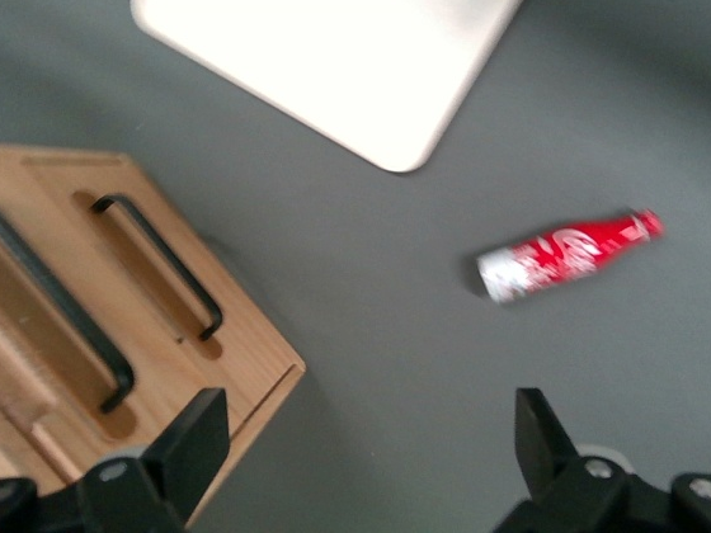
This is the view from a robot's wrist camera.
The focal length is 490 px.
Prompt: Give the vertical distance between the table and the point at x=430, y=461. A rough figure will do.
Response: about 0 cm

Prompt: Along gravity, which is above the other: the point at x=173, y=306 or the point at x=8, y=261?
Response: the point at x=8, y=261

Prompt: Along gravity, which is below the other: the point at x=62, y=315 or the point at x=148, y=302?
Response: the point at x=148, y=302

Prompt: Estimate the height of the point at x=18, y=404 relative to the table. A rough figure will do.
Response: about 31 cm

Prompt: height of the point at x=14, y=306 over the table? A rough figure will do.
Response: about 28 cm

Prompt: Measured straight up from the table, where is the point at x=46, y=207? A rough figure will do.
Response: about 19 cm

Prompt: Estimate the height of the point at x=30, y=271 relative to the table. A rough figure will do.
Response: about 26 cm

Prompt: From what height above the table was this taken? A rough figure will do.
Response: about 56 cm

